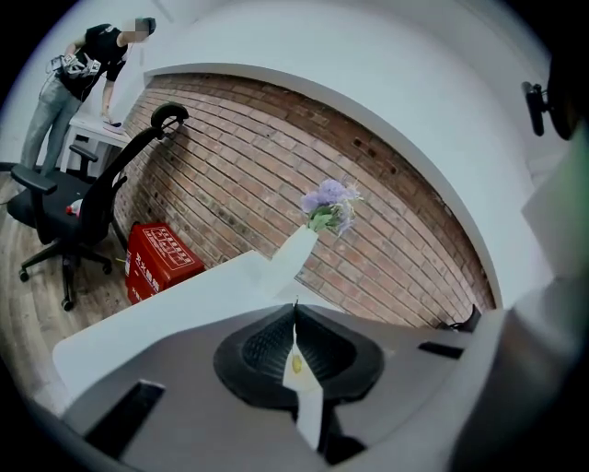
Input: Is the spot at pixel (201,296) less than 100 millimetres away from where the picture was taken? (yes/no)
Output: no
Input: How far is the spot at pixel (294,253) from the spot at pixel (318,132)?
Output: around 527 millimetres
Input: Find the shared flowers and give the pixel.
Output: (329,205)
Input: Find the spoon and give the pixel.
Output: spoon not found
